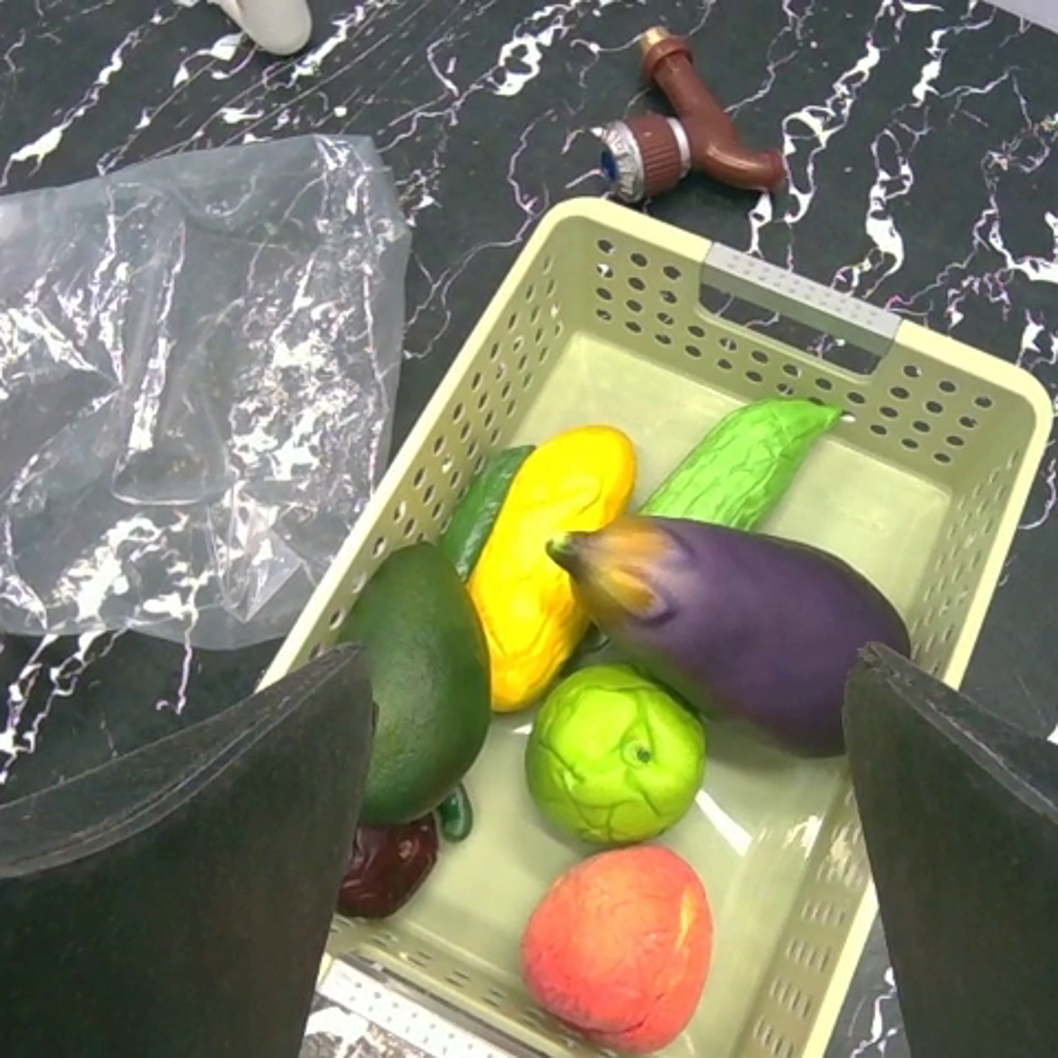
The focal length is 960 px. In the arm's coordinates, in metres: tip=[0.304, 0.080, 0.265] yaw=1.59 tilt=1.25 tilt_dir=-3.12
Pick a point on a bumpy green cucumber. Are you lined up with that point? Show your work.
Bumpy green cucumber: pixel (730, 479)
Spot straight below the gripper: (604, 798)
Offset right in the image ~ 0.050 m
Offset up in the image ~ 0.124 m
Image right, in the arm's axes = (cos(yaw), sin(yaw)) = (cos(1.59), sin(1.59)) = (-0.019, 1.000)
Image up, in the arm's axes = (-sin(yaw), cos(yaw)) = (-1.000, -0.019)
Move = offset right * image right + offset up * image up = 0.050 * (-0.019, 1.000) + 0.124 * (-1.000, -0.019) = (-0.125, 0.048) m
New position = tip + move = (0.304, 0.080) + (-0.125, 0.048) = (0.179, 0.128) m
Distance to move = sqrt((-0.125)**2 + 0.048**2) = 0.134 m
Lined up (within 0.02 m)? 0.134 >= 0.02, so no
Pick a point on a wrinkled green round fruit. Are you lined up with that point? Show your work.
Wrinkled green round fruit: pixel (620, 743)
Spot straight below the gripper: (604, 798)
Offset right in the image ~ 0.005 m
Offset up in the image ~ 0.018 m
Image right, in the arm's axes = (cos(yaw), sin(yaw)) = (cos(1.59), sin(1.59)) = (-0.019, 1.000)
Image up, in the arm's axes = (-sin(yaw), cos(yaw)) = (-1.000, -0.019)
Move = offset right * image right + offset up * image up = 0.005 * (-0.019, 1.000) + 0.018 * (-1.000, -0.019) = (-0.018, 0.005) m
New position = tip + move = (0.304, 0.080) + (-0.018, 0.005) = (0.286, 0.085) m
Distance to move = sqrt((-0.018)**2 + 0.005**2) = 0.019 m
Lined up (within 0.02 m)? 0.019 < 0.02, so yes
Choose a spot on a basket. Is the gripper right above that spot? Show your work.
Basket: pixel (600, 347)
Spot straight below the gripper: (604, 798)
Offset right in the image ~ -0.001 m
Offset up in the image ~ 0.210 m
Image right, in the arm's axes = (cos(yaw), sin(yaw)) = (cos(1.59), sin(1.59)) = (-0.019, 1.000)
Image up, in the arm's axes = (-sin(yaw), cos(yaw)) = (-1.000, -0.019)
Move = offset right * image right + offset up * image up = -0.001 * (-0.019, 1.000) + 0.210 * (-1.000, -0.019) = (-0.210, -0.005) m
New position = tip + move = (0.304, 0.080) + (-0.210, -0.005) = (0.094, 0.075) m
Distance to move = sqrt((-0.210)**2 + (-0.005)**2) = 0.210 m
Lined up (within 0.02 m)? 0.210 >= 0.02, so no
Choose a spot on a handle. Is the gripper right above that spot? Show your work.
Handle: pixel (737, 274)
Spot straight below the gripper: (604, 798)
Offset right in the image ~ 0.052 m
Offset up in the image ~ 0.193 m
Image right, in the arm's axes = (cos(yaw), sin(yaw)) = (cos(1.59), sin(1.59)) = (-0.019, 1.000)
Image up, in the arm's axes = (-sin(yaw), cos(yaw)) = (-1.000, -0.019)
Move = offset right * image right + offset up * image up = 0.052 * (-0.019, 1.000) + 0.193 * (-1.000, -0.019) = (-0.194, 0.048) m
New position = tip + move = (0.304, 0.080) + (-0.194, 0.048) = (0.110, 0.128) m
Distance to move = sqrt((-0.194)**2 + 0.048**2) = 0.200 m
Lined up (within 0.02 m)? 0.200 >= 0.02, so no
